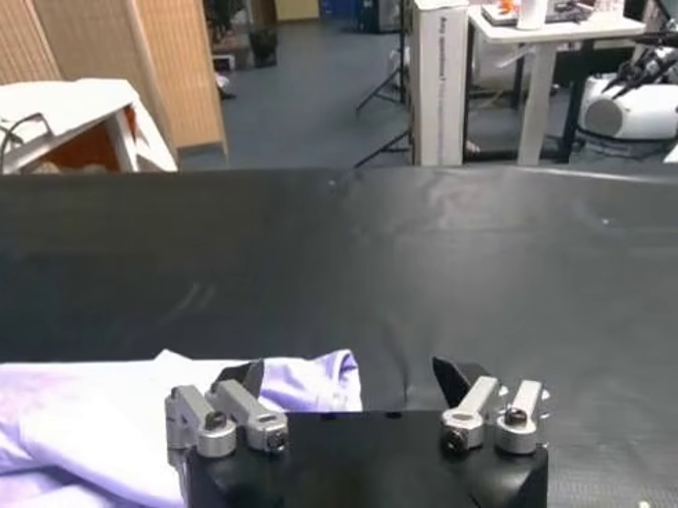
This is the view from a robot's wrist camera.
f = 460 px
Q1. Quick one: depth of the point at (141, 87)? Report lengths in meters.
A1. Approximately 2.062 meters.

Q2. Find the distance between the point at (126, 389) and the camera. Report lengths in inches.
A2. About 11.8 inches from the camera.

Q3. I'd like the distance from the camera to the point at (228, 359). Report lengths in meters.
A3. Around 0.324 meters.

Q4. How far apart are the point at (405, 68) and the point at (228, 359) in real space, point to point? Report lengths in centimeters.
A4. Roughly 323.2 centimeters in a straight line.

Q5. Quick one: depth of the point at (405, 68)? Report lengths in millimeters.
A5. The camera is 3200 millimeters from the point at (405, 68).

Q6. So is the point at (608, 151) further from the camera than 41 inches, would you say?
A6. Yes.

